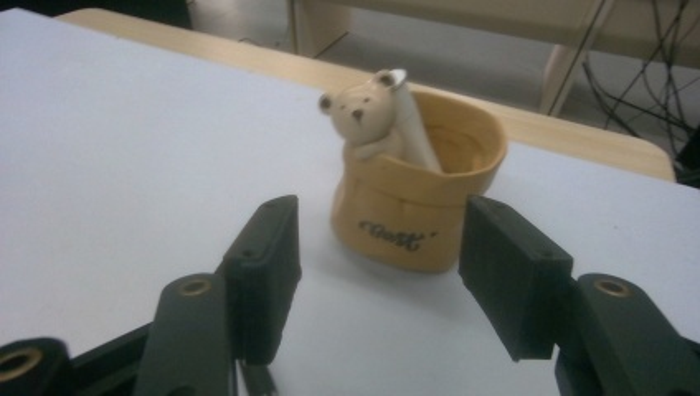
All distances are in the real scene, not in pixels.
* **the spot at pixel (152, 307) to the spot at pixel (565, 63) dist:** 170.5 centimeters
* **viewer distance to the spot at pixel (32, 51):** 40.1 centimeters
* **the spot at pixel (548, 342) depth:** 7.5 centimeters
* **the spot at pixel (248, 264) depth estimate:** 7.0 centimeters
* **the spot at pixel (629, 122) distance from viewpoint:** 153.8 centimeters
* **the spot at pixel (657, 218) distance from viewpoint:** 24.4 centimeters
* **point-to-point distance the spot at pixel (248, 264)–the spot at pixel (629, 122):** 194.5 centimeters
